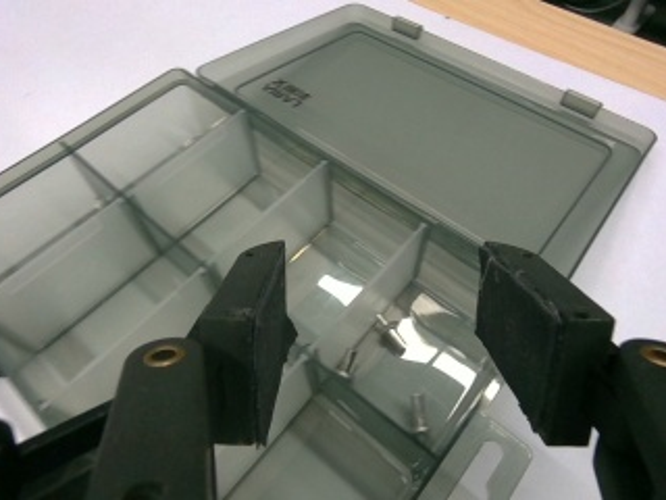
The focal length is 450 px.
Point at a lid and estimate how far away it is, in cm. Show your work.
Location: (467, 136)
Endpoints: (277, 35), (609, 210)
Apparent size = sqrt((609 - 277)**2 + (210 - 35)**2) = 375 px
Actual size ~ 20.5 cm
Depth = focal length * actual size / apparent size = 450 * 20.5 / 375 = 24.6 cm
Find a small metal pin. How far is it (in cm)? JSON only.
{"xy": [417, 401], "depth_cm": 17.0}
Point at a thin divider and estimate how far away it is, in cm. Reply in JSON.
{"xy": [396, 276], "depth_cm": 17.2}
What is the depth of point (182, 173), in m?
0.191
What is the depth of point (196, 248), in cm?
21.0
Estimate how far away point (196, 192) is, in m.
0.204
